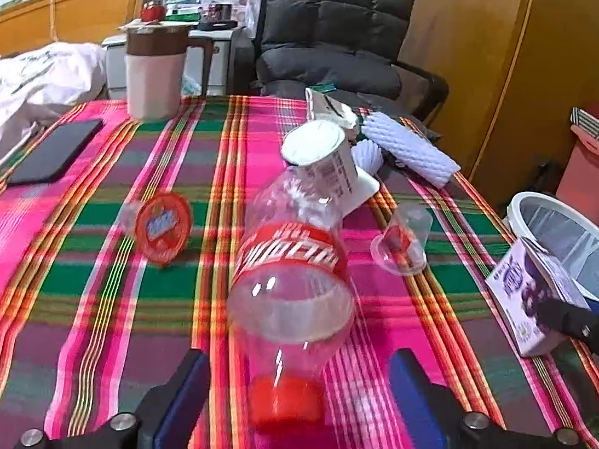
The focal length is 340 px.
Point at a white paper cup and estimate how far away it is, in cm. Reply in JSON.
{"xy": [320, 147], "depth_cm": 22.2}
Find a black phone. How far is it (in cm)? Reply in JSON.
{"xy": [46, 164], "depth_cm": 27.6}
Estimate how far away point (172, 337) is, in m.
0.17
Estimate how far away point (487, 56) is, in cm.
56.5
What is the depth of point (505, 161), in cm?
66.1
